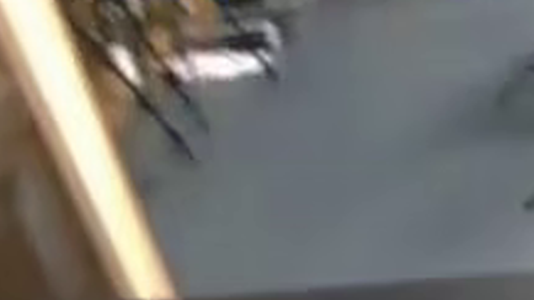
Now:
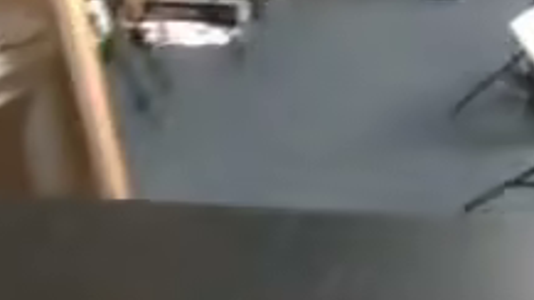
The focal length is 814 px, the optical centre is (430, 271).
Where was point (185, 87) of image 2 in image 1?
[222, 123]
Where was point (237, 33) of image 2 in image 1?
[269, 58]
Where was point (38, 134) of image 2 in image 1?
[33, 209]
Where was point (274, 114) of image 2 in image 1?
[315, 134]
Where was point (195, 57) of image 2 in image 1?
[230, 91]
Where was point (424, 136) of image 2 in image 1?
[474, 132]
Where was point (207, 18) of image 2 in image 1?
[238, 48]
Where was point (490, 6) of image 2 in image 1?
out of view
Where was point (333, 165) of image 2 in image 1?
[382, 179]
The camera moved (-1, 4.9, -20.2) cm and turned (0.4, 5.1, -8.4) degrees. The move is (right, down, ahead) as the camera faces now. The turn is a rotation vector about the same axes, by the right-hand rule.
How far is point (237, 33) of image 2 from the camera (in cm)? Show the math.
In image 1: (269, 58)
Lens distortion: small
With the camera's turn undone = (269, 58) rotated by (-0.4, -5.1, 8.4) degrees = (226, 33)
Shift in x = 226 − 237 = -11 px
Pixels from centre = 226 − 430 = -204 px
Depth = (focal length × move right − pixels from centre × move ahead) ÷ shift = (814 × (-1) − (-204) × (-20.2)) ÷ (-11) = (-814 − 4120.8) ÷ (-11) = -4934.8 ÷ (-11) = 448.6 cm
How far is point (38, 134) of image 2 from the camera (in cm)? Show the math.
In image 1: (33, 209)
Lens distortion: small
With the camera's turn undone = (33, 209) rotated by (-0.4, -5.1, 8.4) degrees = (-47, 146)
Shift in x = -47 − 38 = -85 px
Pixels from centre = -47 − 430 = -477 px
Depth = (focal length × move right − pixels from centre × move ahead) ÷ shift = (814 × (-1) − (-477) × (-20.2)) ÷ (-85) = (-814 − 9635.4) ÷ (-85) = -10449.4 ÷ (-85) = 122.9 cm
